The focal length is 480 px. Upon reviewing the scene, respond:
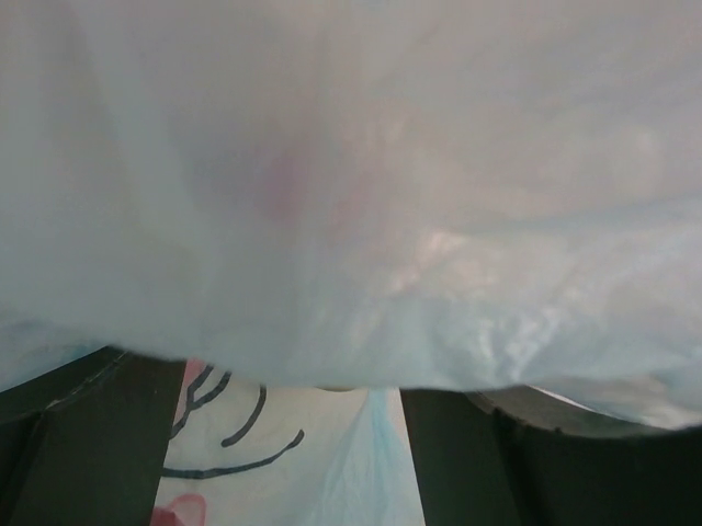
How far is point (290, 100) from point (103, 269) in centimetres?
6.8

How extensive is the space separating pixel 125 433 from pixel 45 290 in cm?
4.9

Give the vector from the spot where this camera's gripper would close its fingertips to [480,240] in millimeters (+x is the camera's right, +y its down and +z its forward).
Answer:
(59, -26, 2)

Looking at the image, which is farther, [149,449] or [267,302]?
[267,302]

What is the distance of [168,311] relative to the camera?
12.9 centimetres

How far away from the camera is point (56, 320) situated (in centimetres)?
12.0

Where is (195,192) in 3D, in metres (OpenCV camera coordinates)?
(-0.043, -0.019, 0.127)

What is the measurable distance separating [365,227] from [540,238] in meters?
0.059

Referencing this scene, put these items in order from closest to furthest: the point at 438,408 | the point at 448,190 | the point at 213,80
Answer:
the point at 438,408
the point at 213,80
the point at 448,190

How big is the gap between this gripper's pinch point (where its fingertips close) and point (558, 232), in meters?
0.091

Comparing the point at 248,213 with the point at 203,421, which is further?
the point at 203,421

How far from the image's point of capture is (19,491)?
0.060m

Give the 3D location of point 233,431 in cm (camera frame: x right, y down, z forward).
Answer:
(-4.0, 5.7, 15.6)

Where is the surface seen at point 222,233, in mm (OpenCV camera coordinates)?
(-36, -8, 130)

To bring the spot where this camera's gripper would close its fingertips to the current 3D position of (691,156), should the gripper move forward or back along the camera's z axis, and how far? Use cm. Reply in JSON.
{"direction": "forward", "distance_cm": 2.7}

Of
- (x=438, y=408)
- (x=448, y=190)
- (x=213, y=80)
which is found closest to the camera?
(x=438, y=408)

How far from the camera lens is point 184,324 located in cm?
13.2

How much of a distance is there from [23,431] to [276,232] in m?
0.081

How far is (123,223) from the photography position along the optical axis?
0.124 m

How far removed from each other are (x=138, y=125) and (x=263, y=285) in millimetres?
55

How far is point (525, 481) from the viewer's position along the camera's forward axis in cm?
6.3

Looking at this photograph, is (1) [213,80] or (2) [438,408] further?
(1) [213,80]

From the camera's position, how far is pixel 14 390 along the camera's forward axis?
8.0 centimetres

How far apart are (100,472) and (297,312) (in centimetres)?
6.7

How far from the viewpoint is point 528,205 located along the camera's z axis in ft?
0.519

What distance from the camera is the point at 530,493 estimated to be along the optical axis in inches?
2.42

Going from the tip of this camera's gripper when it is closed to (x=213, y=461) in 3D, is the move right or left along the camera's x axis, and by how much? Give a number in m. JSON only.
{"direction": "left", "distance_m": 0.027}
